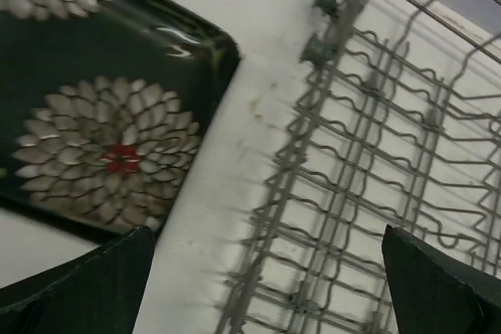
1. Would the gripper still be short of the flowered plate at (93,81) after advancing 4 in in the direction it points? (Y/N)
Y
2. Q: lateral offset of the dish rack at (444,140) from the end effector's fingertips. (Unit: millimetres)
191 mm right
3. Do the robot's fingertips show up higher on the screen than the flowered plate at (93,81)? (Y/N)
N
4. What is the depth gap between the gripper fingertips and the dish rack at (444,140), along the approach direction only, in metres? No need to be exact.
0.26 m
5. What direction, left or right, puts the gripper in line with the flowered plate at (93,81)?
Left
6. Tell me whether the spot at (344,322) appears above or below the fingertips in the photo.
Below
